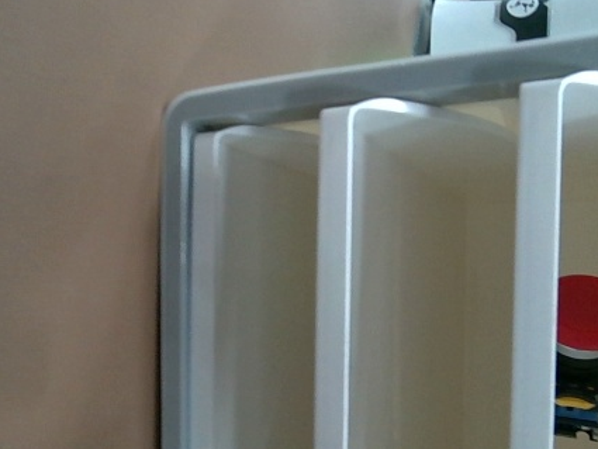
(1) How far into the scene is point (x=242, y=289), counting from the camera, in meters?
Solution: 0.25 meters
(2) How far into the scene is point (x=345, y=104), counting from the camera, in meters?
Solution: 0.21 meters
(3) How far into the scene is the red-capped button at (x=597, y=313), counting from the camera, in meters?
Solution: 0.22 meters
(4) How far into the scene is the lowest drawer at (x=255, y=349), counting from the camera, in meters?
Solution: 0.25 meters
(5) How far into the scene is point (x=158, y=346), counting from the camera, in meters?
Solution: 0.24 meters
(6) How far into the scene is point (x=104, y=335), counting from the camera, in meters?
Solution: 0.21 meters
